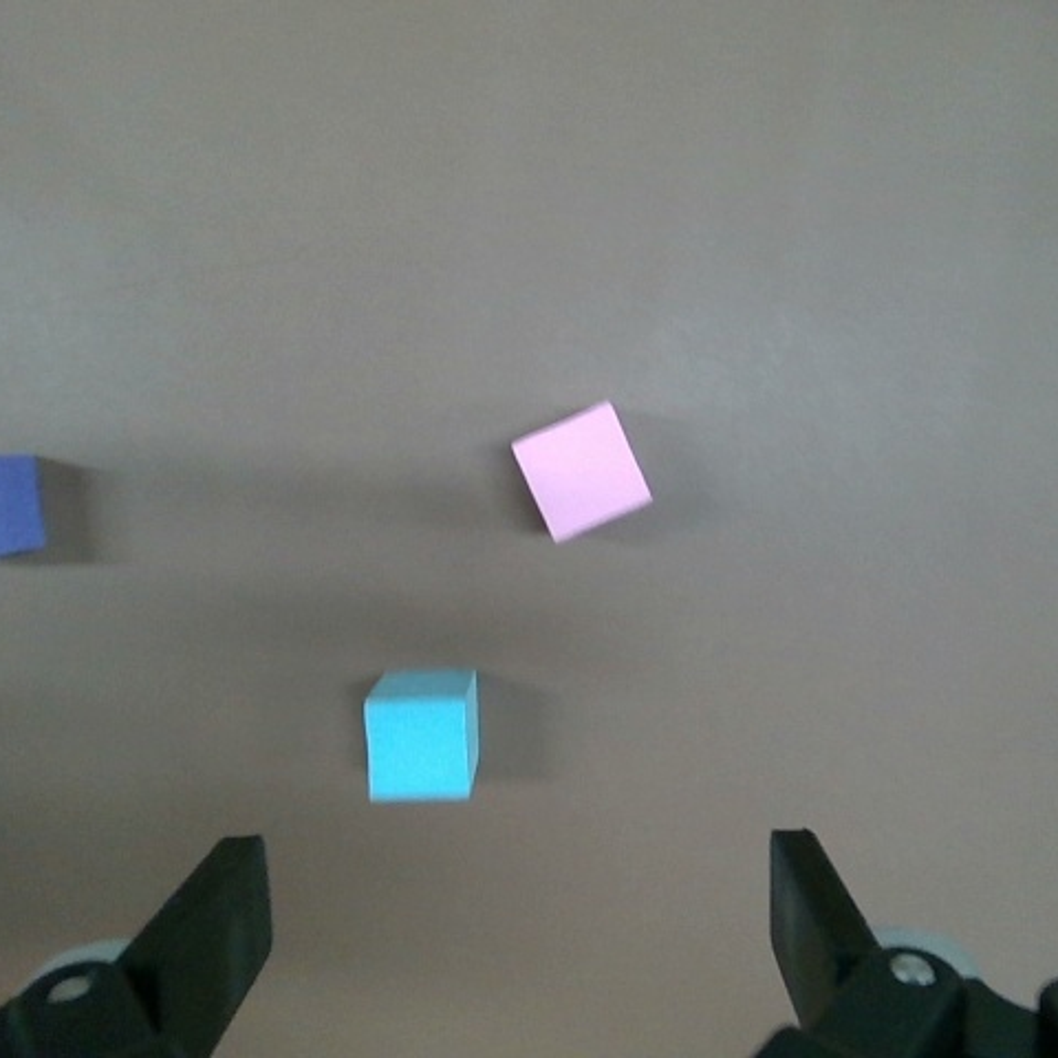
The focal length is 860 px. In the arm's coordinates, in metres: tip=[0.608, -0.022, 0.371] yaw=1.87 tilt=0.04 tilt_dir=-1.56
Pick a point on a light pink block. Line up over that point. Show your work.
Light pink block: at (580, 468)
Spot straight below the gripper: (579, 563)
Offset right in the picture: about 0.002 m
Offset up in the picture: about 0.062 m
Picture right, in the arm's axes = (cos(yaw), sin(yaw)) = (cos(1.87), sin(1.87)) = (-0.295, 0.956)
Picture up, in the arm's axes = (-sin(yaw), cos(yaw)) = (-0.956, -0.295)
Move = offset right * picture right + offset up * picture up = 0.002 * (-0.295, 0.956) + 0.062 * (-0.956, -0.295) = (-0.060, -0.016) m
Goal = tip + move = (0.608, -0.022) + (-0.060, -0.016) = (0.548, -0.038) m
Distance to move = sqrt((-0.060)^2 + (-0.016)^2) = 0.062 m
Lined up already (within 0.02 m)? 0.062 >= 0.02, so no
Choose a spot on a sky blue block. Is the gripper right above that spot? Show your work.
Sky blue block: at (419, 715)
Spot straight below the gripper: (579, 563)
Offset right in the picture: about -0.092 m
Offset up in the picture: about -0.078 m
Picture right, in the arm's axes = (cos(yaw), sin(yaw)) = (cos(1.87), sin(1.87)) = (-0.295, 0.956)
Picture up, in the arm's axes = (-sin(yaw), cos(yaw)) = (-0.956, -0.295)
Move = offset right * picture right + offset up * picture up = -0.092 * (-0.295, 0.956) + (-0.078) * (-0.956, -0.295) = (0.102, -0.065) m
Goal = tip + move = (0.608, -0.022) + (0.102, -0.065) = (0.710, -0.087) m
Distance to move = sqrt(0.102^2 + (-0.065)^2) = 0.121 m
Lined up (within 0.02 m)? 0.121 >= 0.02, so no
